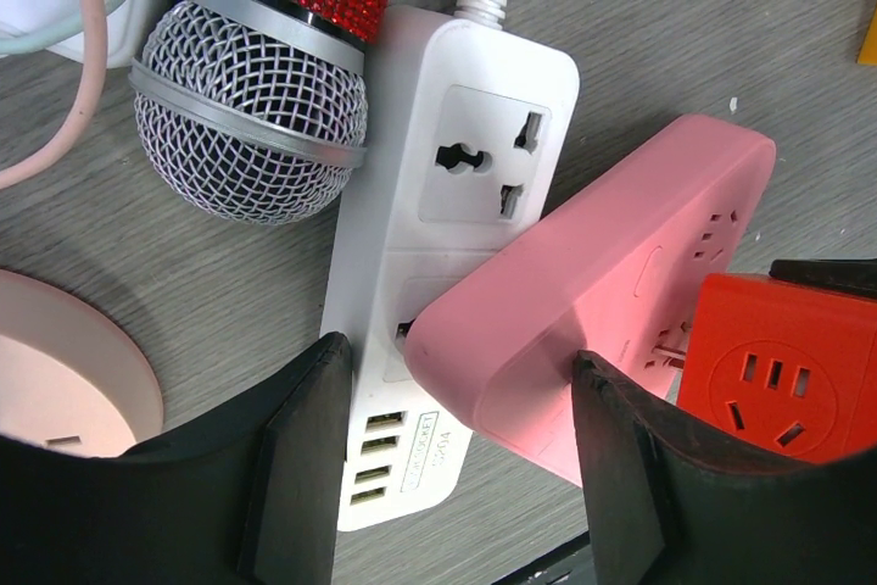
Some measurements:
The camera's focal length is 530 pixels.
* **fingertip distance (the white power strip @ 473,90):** 7 centimetres
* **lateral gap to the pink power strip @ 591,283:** 3 centimetres to the right
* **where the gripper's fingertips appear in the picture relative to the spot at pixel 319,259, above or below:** below
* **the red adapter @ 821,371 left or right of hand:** right
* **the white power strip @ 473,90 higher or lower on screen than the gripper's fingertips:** higher
